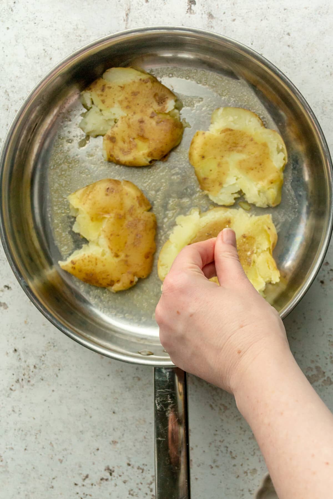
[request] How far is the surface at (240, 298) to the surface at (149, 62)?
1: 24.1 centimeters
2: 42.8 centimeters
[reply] 1
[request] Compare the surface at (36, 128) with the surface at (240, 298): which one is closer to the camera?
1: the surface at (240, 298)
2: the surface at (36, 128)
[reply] 1
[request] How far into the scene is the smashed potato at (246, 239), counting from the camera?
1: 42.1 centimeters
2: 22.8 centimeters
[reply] 1
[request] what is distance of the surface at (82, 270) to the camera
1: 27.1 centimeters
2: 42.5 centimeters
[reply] 2
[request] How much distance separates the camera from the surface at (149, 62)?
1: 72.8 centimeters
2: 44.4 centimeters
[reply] 2
